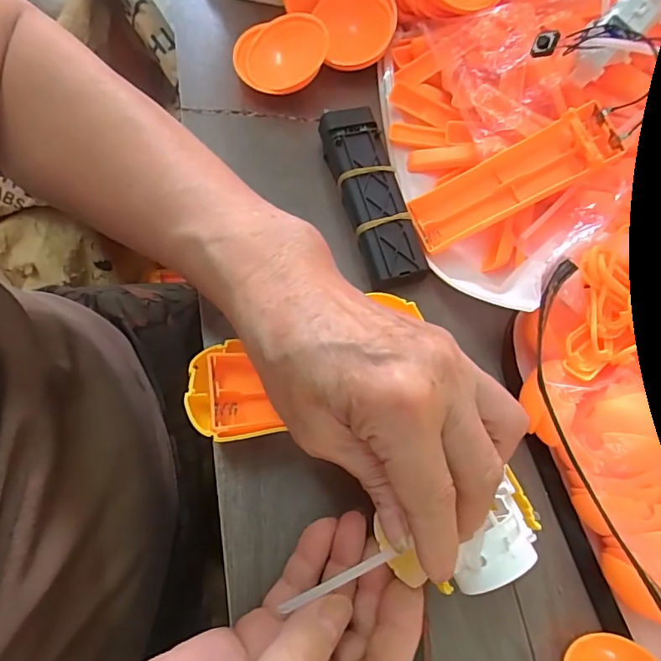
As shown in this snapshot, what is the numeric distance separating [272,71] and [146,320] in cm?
20.5

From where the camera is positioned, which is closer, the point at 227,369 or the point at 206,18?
the point at 227,369

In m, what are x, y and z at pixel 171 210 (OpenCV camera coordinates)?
(-0.065, -0.049, 0.198)

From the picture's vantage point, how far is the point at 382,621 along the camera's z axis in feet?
0.64

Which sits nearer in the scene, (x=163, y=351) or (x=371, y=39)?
(x=371, y=39)

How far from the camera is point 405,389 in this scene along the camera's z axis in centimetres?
14.9

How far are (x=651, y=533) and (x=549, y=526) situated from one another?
46 millimetres

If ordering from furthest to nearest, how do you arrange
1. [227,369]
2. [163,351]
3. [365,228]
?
[163,351] > [365,228] > [227,369]

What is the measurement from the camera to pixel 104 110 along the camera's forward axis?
21.2cm

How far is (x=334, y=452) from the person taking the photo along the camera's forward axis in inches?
6.78

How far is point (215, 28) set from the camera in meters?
0.33

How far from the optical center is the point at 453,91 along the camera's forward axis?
312 mm

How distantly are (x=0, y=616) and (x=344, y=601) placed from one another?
14.0 cm

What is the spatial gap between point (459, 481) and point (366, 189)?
0.17 meters

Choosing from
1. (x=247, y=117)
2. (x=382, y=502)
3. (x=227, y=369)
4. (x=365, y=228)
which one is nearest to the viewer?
(x=382, y=502)

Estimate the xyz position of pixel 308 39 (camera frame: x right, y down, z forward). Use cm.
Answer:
(-1.4, -18.5, 30.8)

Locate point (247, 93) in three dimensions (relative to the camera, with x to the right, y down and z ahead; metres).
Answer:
(-0.053, -0.152, 0.311)

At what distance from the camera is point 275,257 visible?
0.19m

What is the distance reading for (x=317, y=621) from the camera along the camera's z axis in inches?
7.08

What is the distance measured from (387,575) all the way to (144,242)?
179 mm

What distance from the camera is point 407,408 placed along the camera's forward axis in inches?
5.89

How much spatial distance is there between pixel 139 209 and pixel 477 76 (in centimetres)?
21.6

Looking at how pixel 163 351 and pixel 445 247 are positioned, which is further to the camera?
pixel 163 351
